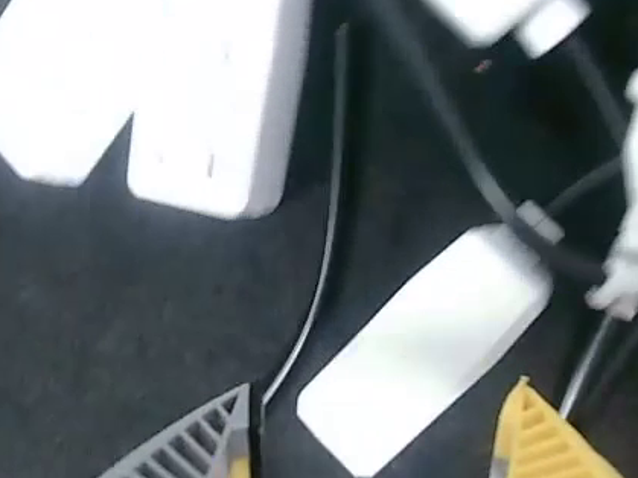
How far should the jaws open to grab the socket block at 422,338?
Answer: About 2.1 cm
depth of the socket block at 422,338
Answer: About 12.5 cm
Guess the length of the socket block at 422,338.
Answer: About 5.3 cm
